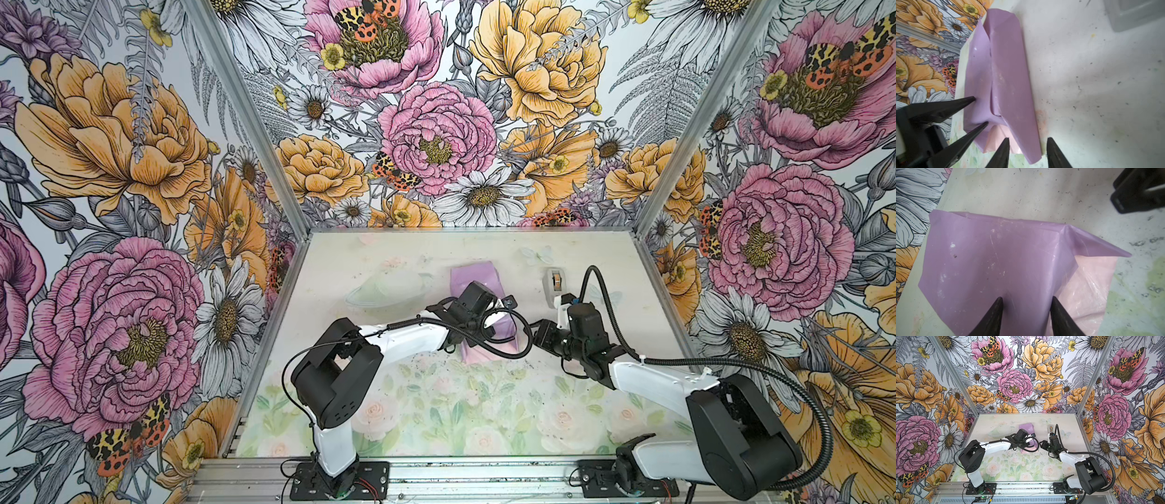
Q1. For this frame, decide whether the end effector is aligned with the gift box at (998, 255) to within 1 inch. (yes/no)
A1. No

Q2. Relative to where the hand is now, is the sheet at (1089, 284) left or right? Tell me briefly.
A2. Right!

Q3. If the end effector travels 0.8 inches straight along where it's pointed, does it stop short of the sheet at (1089, 284)? (yes/no)
A3. Yes

Q4. how much further does the gripper need to advance to be level with the gift box at (998, 255)
Report lengths in inches. Tell me briefly.
A4. 1.1 inches in the pointing direction.

